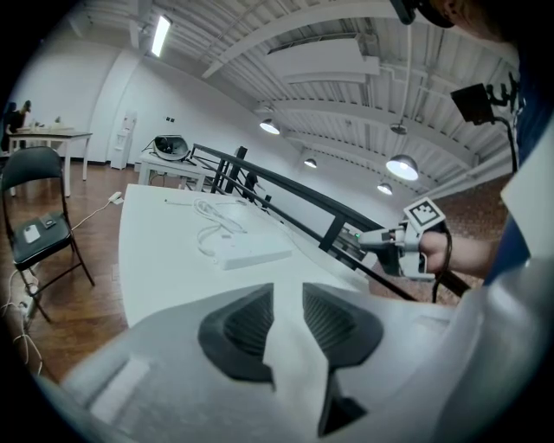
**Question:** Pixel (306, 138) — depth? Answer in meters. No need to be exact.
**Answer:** Maybe 3.84 meters.

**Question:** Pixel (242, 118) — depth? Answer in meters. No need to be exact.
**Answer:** Maybe 3.11 meters.

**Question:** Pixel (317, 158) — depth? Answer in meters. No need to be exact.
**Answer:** Maybe 4.90 meters.

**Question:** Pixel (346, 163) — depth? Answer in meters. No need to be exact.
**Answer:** Maybe 4.32 meters.

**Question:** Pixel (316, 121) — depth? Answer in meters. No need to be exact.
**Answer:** Maybe 2.89 meters.

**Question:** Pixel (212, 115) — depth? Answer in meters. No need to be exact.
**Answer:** Maybe 2.56 meters.

